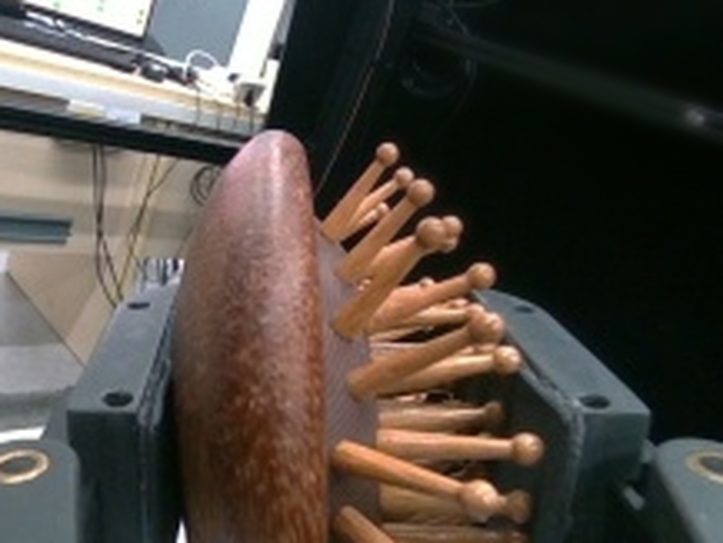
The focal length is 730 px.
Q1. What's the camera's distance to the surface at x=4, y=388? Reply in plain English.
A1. Depth: 1.56 m.

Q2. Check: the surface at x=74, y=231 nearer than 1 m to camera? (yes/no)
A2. no

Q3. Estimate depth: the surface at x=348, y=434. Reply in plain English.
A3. That's 0.09 m.

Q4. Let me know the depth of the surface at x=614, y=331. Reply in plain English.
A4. Estimated at 1.32 m.

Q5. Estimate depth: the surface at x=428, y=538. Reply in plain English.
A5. Roughly 0.09 m from the viewpoint.

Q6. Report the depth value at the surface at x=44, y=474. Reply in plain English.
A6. Approximately 0.06 m.

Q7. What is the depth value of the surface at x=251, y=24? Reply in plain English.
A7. It's about 5.12 m away.

